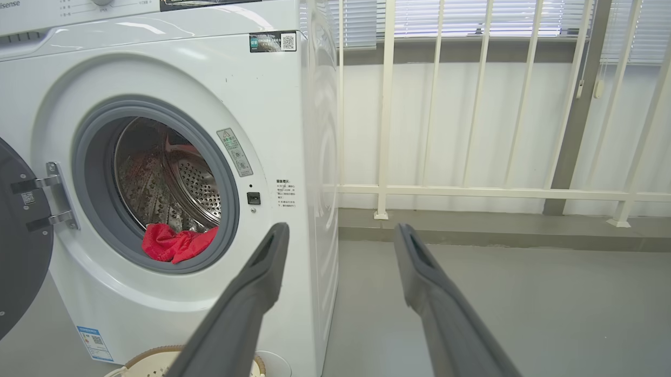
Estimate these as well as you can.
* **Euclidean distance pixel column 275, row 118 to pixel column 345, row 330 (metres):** 0.599
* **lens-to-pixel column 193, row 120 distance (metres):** 0.420
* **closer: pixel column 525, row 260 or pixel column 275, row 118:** pixel column 275, row 118
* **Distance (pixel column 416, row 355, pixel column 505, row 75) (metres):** 1.242
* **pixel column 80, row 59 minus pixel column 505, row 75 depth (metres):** -0.836
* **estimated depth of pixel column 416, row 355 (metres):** 0.621
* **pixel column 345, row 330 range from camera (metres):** 0.706
